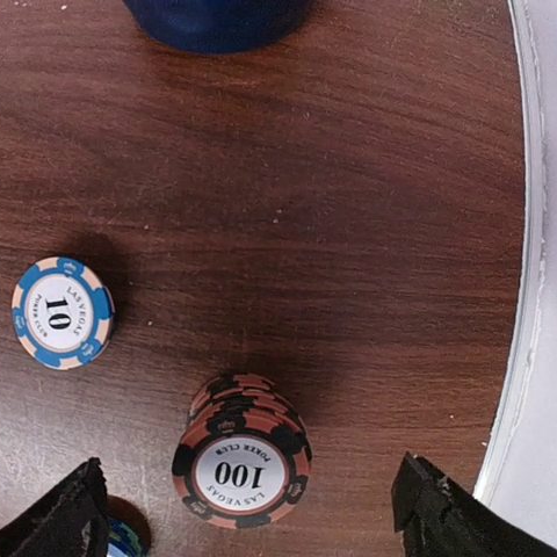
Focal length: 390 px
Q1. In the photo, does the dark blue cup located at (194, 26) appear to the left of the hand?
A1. Yes

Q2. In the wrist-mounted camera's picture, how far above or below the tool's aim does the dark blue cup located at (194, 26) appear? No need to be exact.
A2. 12 cm up

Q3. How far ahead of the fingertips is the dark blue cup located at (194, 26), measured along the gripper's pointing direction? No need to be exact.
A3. Around 8 cm

